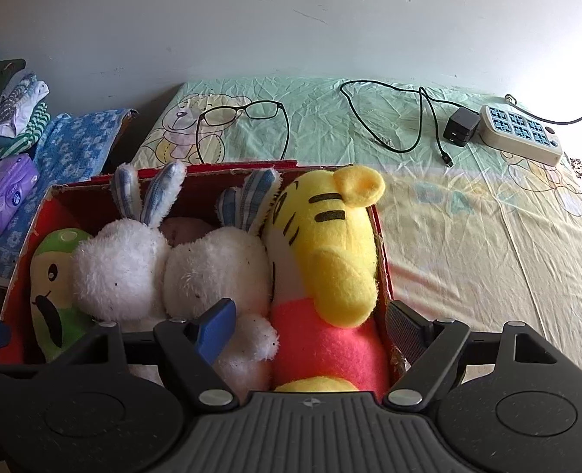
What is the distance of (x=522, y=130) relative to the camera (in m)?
0.431

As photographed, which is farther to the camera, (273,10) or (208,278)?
(273,10)

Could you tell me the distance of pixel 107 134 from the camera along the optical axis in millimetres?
522

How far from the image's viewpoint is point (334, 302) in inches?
6.23

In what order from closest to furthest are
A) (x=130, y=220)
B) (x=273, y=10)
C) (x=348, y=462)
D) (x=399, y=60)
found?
(x=348, y=462)
(x=130, y=220)
(x=273, y=10)
(x=399, y=60)

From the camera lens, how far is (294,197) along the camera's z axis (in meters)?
0.194

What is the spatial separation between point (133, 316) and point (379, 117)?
0.469 meters

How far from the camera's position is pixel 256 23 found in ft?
1.637

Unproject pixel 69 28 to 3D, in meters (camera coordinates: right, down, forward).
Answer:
(-0.500, -0.445, 0.471)

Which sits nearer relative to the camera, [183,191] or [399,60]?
[183,191]

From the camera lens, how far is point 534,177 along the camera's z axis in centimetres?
41.1

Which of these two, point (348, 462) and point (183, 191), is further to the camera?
point (183, 191)

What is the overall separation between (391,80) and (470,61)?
0.567 ft

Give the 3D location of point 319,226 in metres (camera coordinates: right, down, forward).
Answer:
(0.016, -0.005, 0.175)

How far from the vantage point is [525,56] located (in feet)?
1.499

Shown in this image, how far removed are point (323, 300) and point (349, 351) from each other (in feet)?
0.104

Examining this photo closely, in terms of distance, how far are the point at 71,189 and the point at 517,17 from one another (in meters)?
0.747

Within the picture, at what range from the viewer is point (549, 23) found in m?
0.376

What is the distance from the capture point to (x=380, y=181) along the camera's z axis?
0.618 feet

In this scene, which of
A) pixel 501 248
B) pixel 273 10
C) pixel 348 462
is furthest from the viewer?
pixel 273 10

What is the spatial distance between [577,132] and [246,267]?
91.5 centimetres

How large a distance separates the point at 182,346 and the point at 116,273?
11.3 cm

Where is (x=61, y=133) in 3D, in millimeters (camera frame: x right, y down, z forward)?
(-508, -217, 550)
